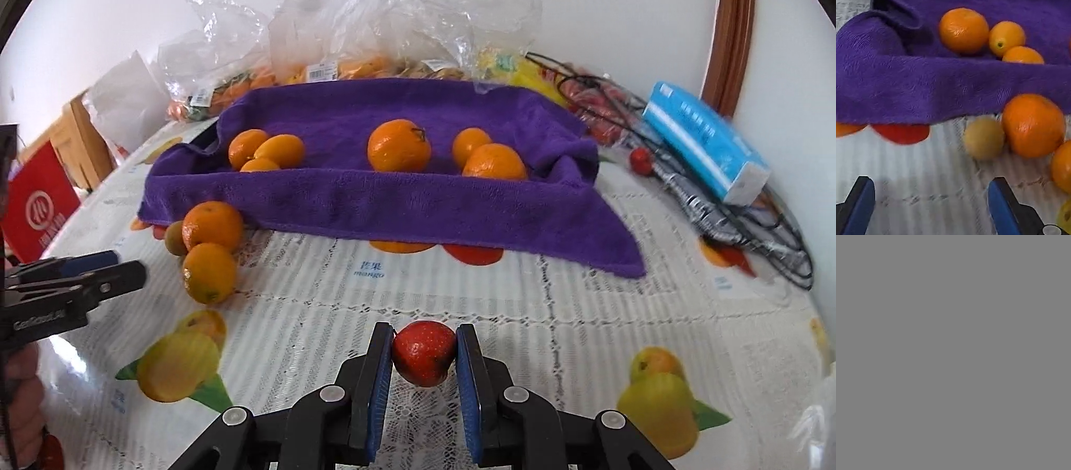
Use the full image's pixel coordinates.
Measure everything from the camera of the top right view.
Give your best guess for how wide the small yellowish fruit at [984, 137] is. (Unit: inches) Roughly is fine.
1 in.
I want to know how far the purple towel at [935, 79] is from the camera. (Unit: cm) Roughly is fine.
14 cm.
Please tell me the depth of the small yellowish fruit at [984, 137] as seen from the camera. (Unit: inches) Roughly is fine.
5 in.
